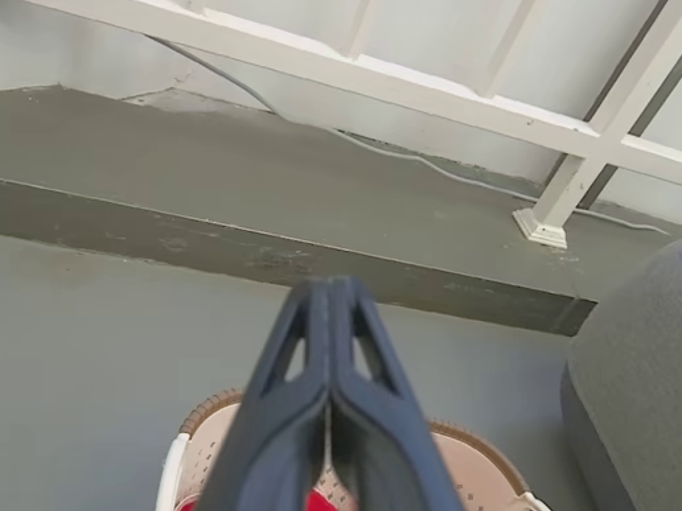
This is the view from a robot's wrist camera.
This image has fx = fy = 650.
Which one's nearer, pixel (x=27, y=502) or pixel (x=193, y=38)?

Pixel (x=27, y=502).

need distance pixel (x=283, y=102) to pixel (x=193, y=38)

Approx. 29.9 centimeters.

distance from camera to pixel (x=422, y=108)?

Approx. 84.0 centimeters.

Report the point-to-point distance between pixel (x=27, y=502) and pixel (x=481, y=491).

Approx. 36.6 centimeters.

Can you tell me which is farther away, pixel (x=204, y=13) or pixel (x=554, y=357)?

Pixel (x=554, y=357).

